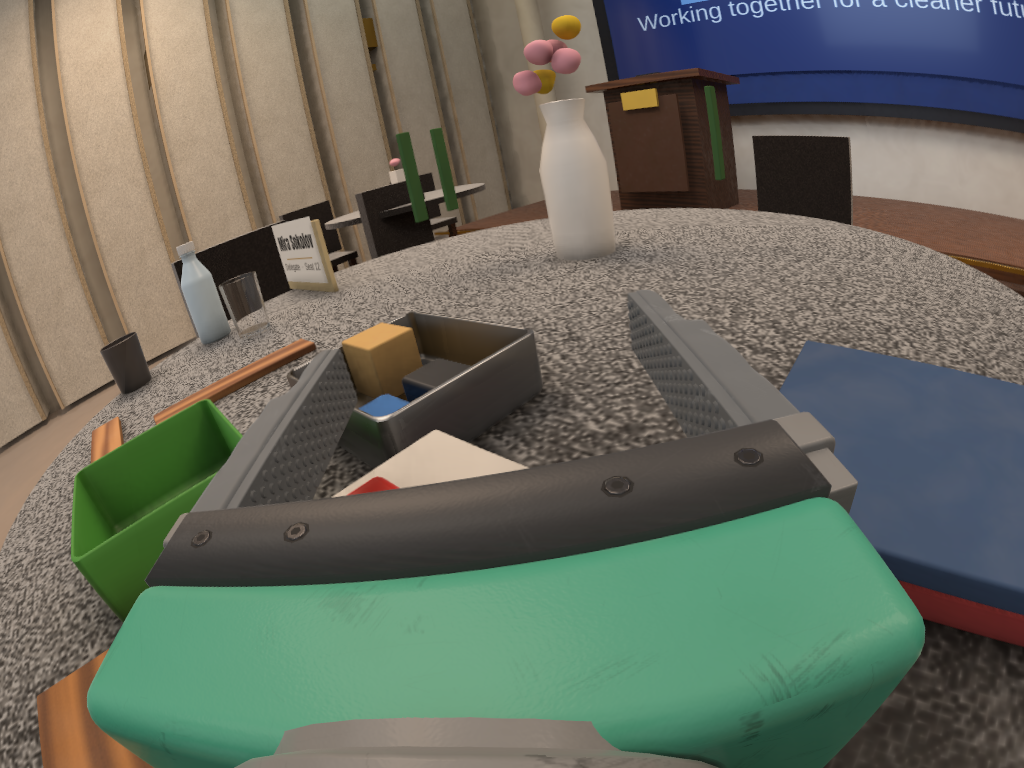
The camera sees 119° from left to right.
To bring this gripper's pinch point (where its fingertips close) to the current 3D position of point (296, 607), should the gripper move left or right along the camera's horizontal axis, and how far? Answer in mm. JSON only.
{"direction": "left", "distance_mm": 18}

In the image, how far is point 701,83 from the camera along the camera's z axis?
10.127ft

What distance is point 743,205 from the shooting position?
381.3 cm

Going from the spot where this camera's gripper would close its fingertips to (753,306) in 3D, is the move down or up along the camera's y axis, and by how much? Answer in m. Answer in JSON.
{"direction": "up", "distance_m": 0.064}

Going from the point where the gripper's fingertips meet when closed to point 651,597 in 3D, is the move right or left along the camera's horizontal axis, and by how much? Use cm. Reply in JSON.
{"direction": "right", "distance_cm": 2.5}

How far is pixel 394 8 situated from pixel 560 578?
668.0 centimetres

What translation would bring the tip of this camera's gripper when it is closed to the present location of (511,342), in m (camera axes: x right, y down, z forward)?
(0.009, -0.018, 0.190)

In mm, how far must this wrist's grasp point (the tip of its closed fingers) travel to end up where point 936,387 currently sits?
265

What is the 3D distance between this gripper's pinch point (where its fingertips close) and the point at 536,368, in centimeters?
17.7

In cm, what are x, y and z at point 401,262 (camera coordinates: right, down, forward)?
(-22.9, -25.2, 98.3)

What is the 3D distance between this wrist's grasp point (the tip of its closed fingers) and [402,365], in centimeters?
22.9

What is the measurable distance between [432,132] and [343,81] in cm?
516.0

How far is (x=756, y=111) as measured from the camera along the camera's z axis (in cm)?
413.0

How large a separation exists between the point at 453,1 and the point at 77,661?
24.074ft

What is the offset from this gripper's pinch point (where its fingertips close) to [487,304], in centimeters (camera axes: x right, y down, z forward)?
(-2.0, -8.4, 41.4)

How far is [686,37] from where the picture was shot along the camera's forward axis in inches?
162.73

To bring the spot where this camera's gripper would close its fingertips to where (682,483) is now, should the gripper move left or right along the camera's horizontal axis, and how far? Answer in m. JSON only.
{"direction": "right", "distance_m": 0.034}

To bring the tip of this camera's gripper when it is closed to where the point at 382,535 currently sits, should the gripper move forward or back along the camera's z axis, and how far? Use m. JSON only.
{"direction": "back", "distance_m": 0.117}

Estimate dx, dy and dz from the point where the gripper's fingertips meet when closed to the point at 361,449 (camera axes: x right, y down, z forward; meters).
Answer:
(-0.090, 0.057, 0.129)

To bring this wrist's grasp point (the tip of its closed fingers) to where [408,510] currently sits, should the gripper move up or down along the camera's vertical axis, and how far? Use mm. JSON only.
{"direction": "down", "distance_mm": 33}
